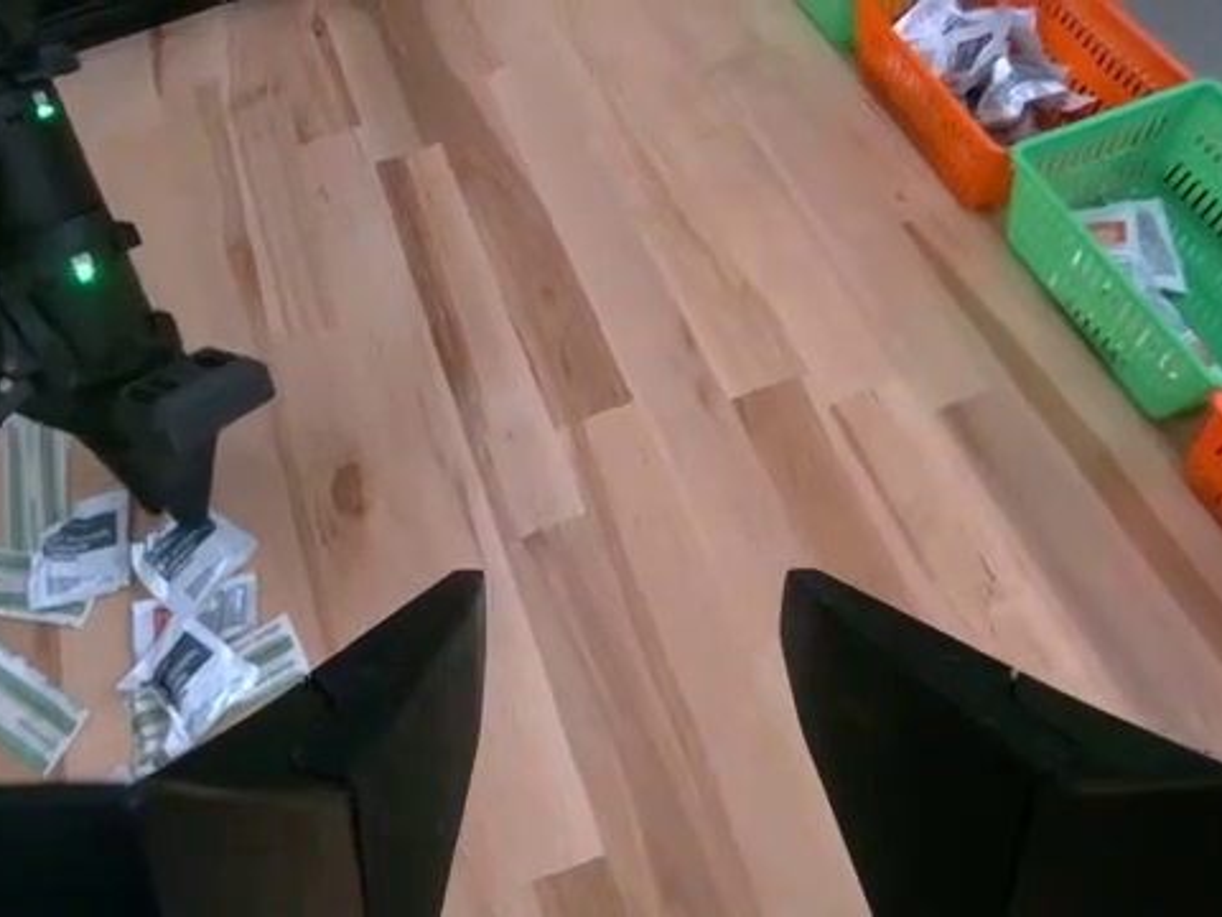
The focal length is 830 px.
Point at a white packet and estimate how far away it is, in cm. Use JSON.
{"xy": [187, 556], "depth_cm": 40.8}
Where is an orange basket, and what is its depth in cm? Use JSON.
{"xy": [1098, 42], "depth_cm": 44.7}
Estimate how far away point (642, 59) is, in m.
0.543
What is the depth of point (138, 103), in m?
0.579
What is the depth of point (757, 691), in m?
0.353
